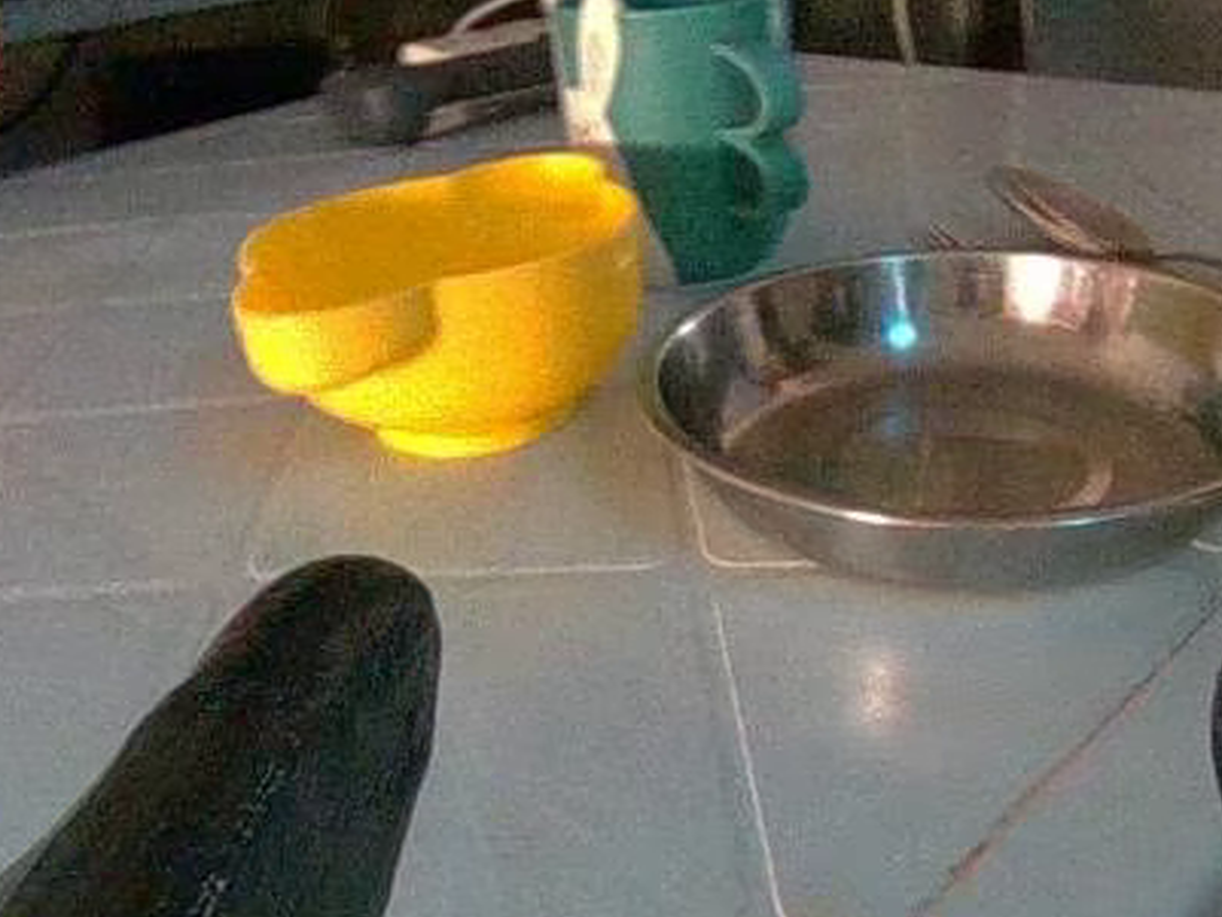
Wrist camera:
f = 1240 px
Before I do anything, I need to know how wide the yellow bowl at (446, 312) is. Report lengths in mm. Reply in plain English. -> A grasp on the yellow bowl at (446, 312) requires a jaw opening of about 103 millimetres.
